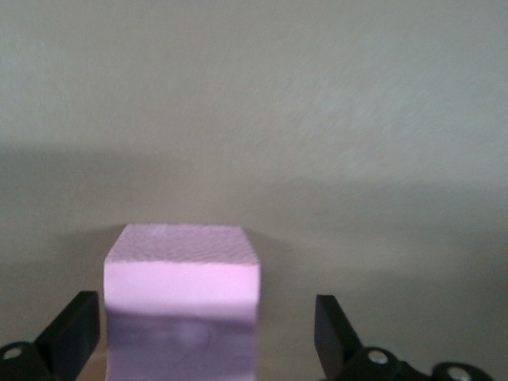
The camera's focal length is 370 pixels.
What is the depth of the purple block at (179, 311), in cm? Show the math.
True span ≈ 5.4 cm
Edge pixels: (107, 311), (256, 311)
Span in the image = 256 - 107 = 149 px
Distance = focal length × true span / span in the image = 370 × 5.4 / 149 = 13.4 cm
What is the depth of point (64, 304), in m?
0.192
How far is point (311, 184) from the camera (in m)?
0.199
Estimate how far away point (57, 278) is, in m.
0.190
